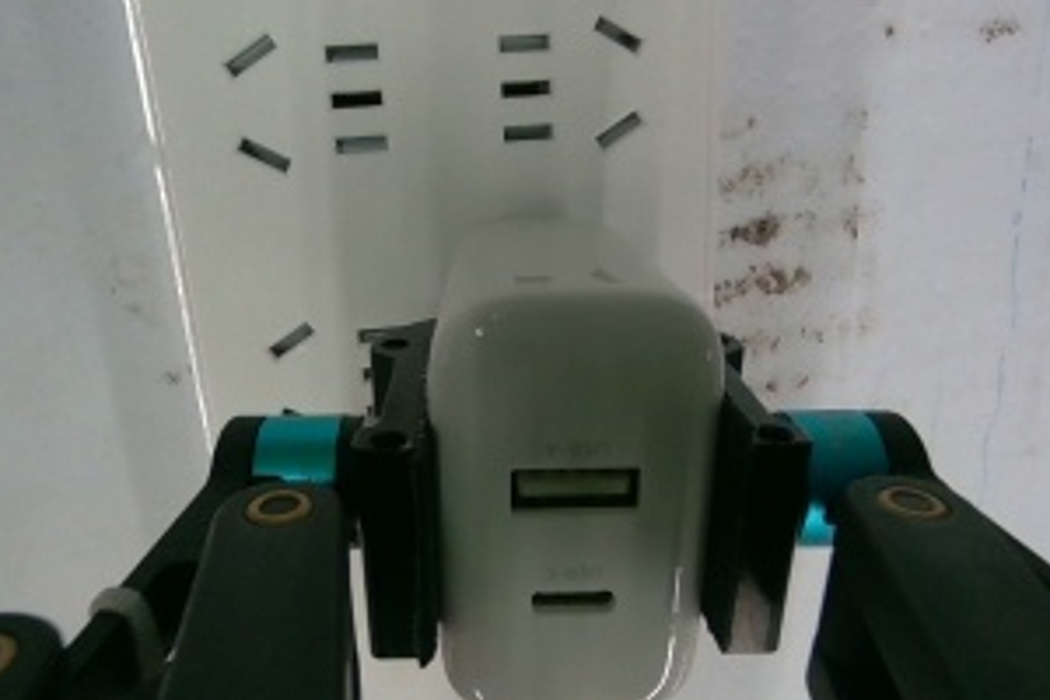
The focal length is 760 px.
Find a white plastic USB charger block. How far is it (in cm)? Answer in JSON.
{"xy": [575, 355], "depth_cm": 8.1}
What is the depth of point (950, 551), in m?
0.067
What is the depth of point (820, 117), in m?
0.148
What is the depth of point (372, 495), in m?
0.082
